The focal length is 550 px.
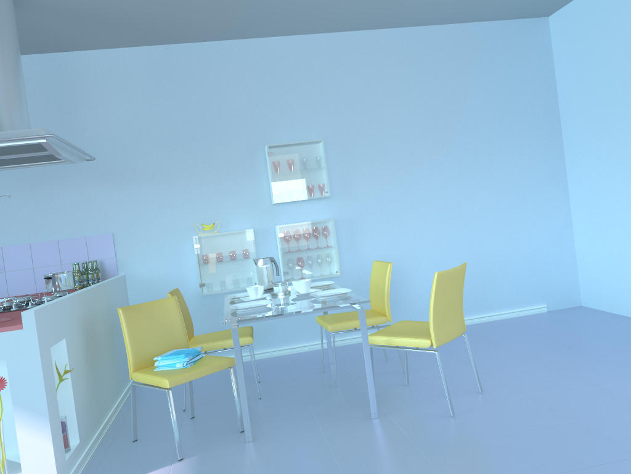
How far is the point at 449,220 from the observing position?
455 centimetres

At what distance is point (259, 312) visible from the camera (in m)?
2.78

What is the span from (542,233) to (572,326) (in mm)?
936

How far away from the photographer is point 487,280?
15.1 ft

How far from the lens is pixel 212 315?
425cm

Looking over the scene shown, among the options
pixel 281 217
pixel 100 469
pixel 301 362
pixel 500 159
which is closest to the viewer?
pixel 100 469

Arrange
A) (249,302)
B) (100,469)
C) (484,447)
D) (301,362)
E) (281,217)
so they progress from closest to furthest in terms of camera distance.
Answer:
(484,447) < (100,469) < (249,302) < (301,362) < (281,217)

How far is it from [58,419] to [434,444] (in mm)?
1604

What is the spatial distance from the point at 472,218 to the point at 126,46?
10.1ft

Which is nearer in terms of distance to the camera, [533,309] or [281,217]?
[281,217]

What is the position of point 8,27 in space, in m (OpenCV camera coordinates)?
(-1.70, -1.15, 3.02)

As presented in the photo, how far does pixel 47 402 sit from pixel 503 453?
185 centimetres

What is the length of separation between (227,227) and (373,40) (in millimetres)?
1920

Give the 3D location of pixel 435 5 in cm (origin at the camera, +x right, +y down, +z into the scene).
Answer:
(90, -173, 409)

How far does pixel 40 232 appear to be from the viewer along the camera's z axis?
405cm

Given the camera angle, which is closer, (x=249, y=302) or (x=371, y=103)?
(x=249, y=302)

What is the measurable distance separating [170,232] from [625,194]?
134 inches

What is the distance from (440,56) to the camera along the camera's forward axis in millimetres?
4531

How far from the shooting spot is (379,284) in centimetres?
358

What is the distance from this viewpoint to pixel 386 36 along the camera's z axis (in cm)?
446

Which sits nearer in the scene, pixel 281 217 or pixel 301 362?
pixel 301 362

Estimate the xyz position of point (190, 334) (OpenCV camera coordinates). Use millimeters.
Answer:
(-796, 623, 3487)

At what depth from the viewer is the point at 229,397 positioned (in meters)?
3.39
